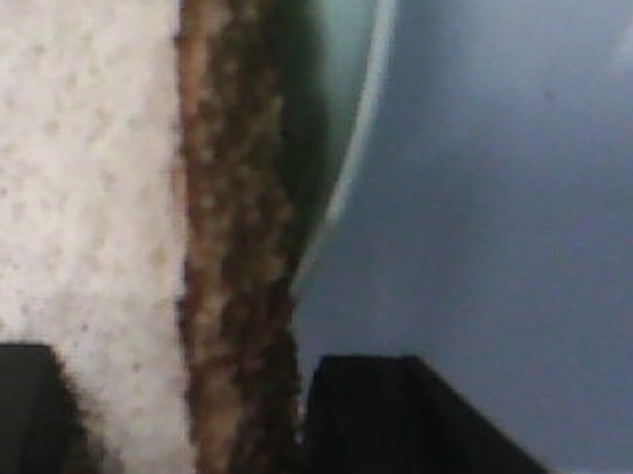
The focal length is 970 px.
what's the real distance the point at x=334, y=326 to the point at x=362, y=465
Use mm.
43 mm
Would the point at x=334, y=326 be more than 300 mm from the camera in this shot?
no
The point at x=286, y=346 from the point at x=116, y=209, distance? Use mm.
24 mm
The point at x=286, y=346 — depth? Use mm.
108 mm
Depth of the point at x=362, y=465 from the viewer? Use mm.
96 mm
